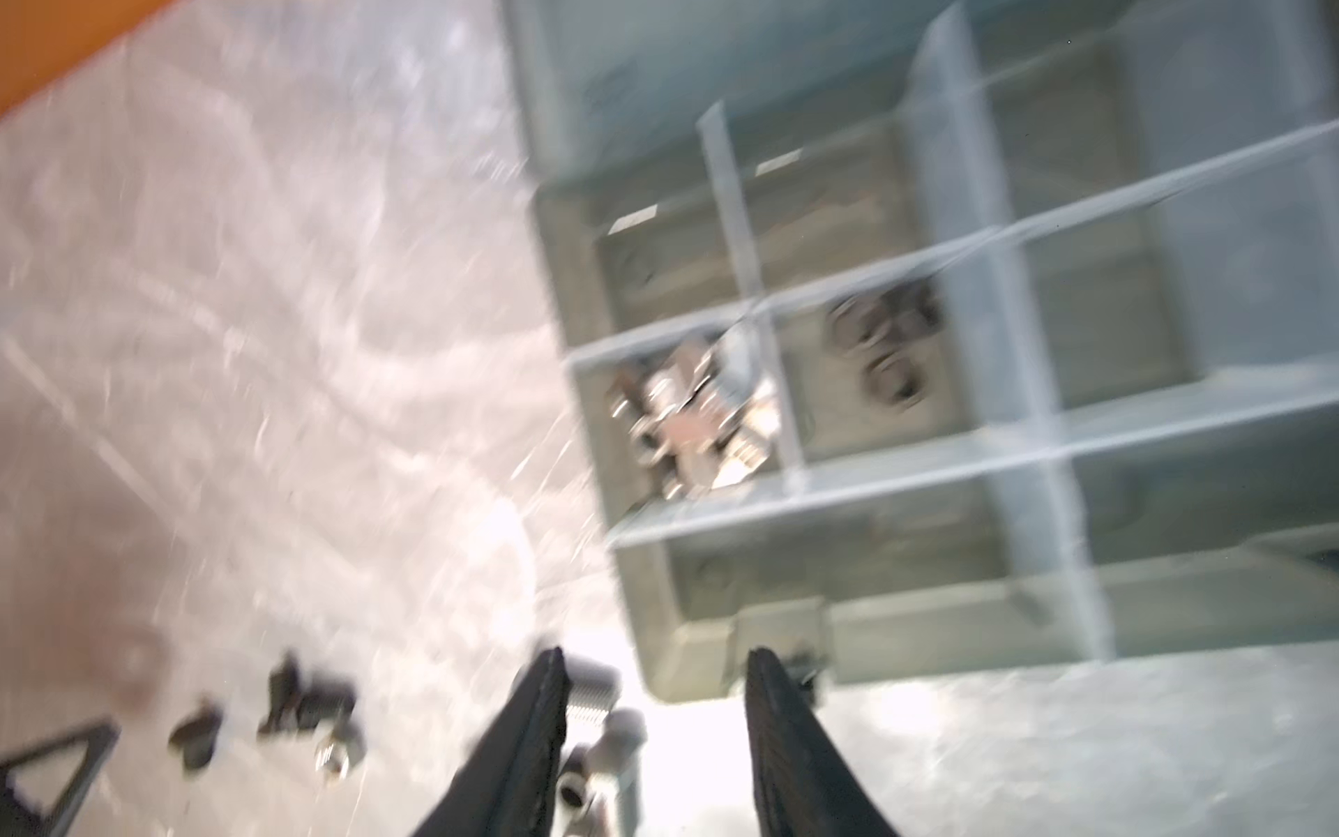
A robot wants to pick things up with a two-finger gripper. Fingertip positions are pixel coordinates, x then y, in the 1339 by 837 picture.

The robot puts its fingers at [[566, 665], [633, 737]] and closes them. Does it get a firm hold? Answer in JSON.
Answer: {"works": false, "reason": "blocked"}

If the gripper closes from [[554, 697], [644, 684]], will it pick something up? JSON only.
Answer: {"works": true}

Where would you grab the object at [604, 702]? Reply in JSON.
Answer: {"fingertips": [[554, 705], [646, 679]]}

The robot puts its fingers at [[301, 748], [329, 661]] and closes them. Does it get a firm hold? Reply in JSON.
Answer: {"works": true}

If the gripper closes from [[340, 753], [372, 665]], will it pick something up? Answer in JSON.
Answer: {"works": false, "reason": "finger_hits_object"}

